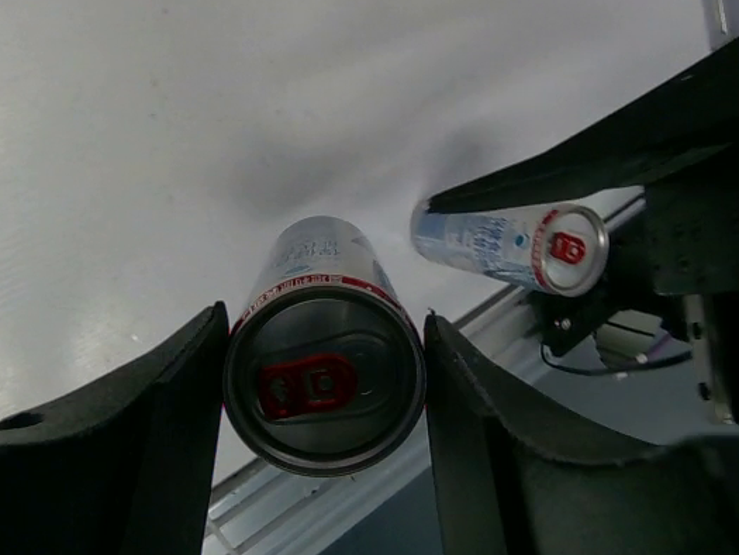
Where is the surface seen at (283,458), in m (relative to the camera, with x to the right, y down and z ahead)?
(-0.020, 0.043, 0.132)

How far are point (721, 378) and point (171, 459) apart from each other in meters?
0.170

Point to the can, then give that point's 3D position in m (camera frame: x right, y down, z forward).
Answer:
(324, 389), at (-0.011, 0.026, 0.131)

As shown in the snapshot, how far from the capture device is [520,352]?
0.491 meters

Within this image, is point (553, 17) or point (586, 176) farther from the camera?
point (553, 17)

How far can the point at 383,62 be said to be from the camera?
0.378 m

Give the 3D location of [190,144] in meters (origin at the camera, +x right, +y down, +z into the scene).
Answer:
(-0.109, -0.081, 0.329)

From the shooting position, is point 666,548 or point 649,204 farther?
point 649,204

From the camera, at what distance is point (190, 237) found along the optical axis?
33.9 centimetres

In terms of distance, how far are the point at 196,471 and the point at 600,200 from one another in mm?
475

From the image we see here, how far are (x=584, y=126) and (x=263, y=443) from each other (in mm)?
440

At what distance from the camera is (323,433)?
133 millimetres

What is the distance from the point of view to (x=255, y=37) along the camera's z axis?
335 mm

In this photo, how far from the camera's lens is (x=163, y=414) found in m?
0.091

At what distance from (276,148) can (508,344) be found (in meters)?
0.263

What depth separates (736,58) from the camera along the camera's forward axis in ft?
0.415

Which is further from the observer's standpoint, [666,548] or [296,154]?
[296,154]

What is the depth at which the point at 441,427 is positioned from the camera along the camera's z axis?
0.392 feet
